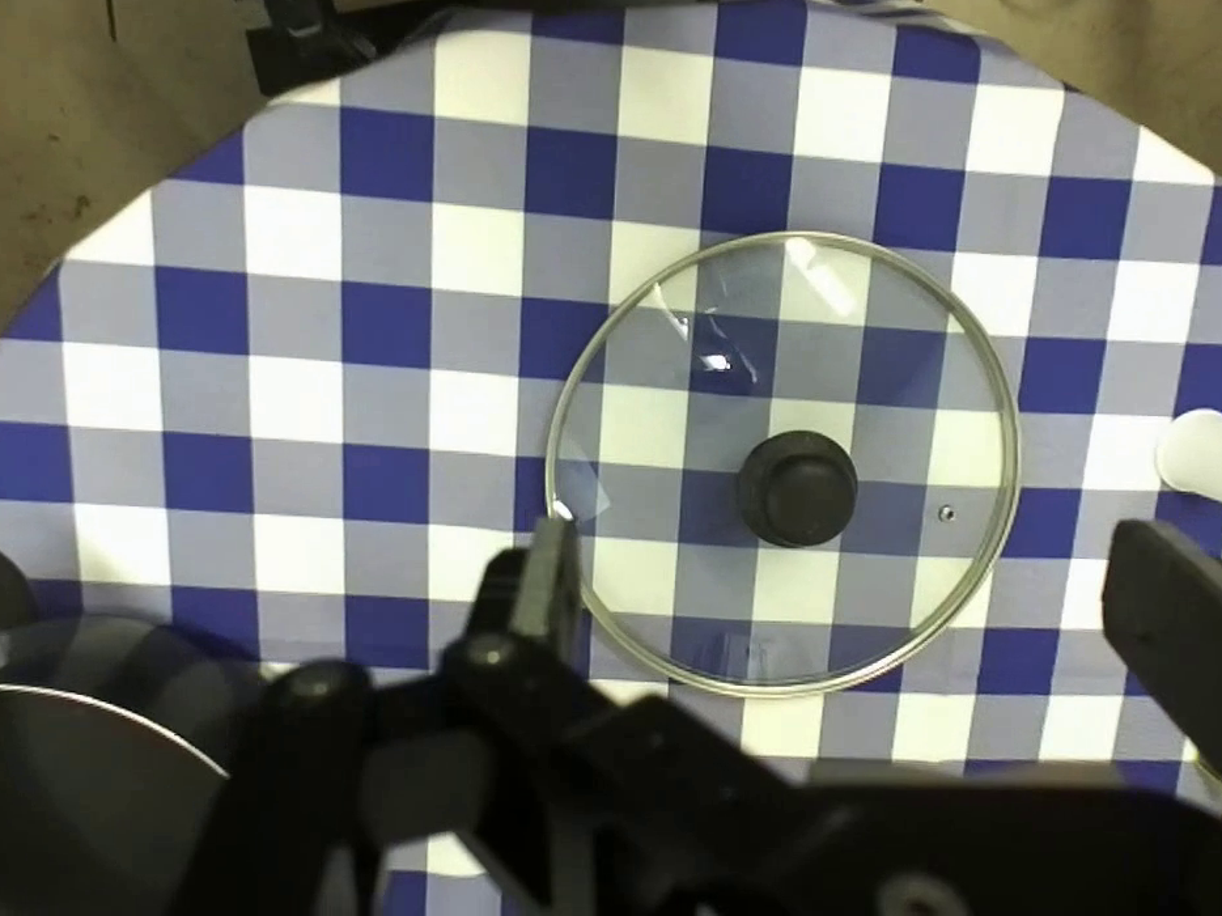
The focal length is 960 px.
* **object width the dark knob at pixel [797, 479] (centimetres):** 6.0
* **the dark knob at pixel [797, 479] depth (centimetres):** 44.8
